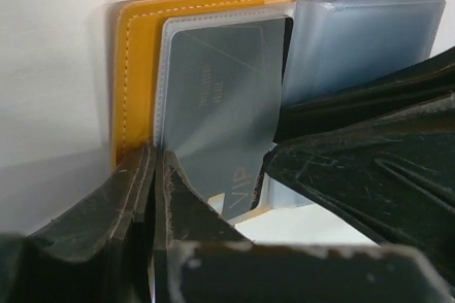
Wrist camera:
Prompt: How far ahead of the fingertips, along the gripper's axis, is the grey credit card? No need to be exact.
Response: 2 cm

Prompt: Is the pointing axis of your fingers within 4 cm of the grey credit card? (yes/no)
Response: yes

